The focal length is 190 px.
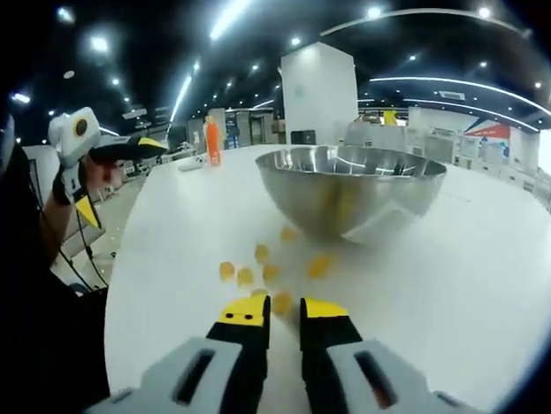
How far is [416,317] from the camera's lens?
85mm

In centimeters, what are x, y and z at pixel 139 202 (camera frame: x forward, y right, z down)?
(40.8, -37.0, -1.3)

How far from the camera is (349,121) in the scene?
9.827 ft

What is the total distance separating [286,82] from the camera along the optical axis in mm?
2980

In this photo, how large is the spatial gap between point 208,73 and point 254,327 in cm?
505.7

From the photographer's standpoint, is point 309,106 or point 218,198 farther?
point 309,106

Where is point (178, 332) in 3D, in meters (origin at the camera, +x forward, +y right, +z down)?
(0.095, -0.069, 0.087)

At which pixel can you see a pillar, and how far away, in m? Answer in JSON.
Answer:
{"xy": [317, 95], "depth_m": 2.605}

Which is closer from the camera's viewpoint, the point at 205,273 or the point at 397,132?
the point at 205,273

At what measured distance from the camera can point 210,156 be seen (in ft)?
2.532

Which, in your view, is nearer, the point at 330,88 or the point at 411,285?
the point at 411,285

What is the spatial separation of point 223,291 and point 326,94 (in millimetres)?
3216

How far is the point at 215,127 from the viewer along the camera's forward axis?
74.5cm

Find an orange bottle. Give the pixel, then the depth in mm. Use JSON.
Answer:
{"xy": [211, 142], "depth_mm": 754}

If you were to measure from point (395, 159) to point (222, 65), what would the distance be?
15.121ft

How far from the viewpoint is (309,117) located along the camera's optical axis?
9.428 feet

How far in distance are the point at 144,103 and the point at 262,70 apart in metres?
3.860

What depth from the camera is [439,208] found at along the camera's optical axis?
0.758 ft

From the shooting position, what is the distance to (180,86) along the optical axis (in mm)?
3820

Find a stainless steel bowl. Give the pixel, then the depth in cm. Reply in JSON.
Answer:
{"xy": [351, 184], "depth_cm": 10.1}
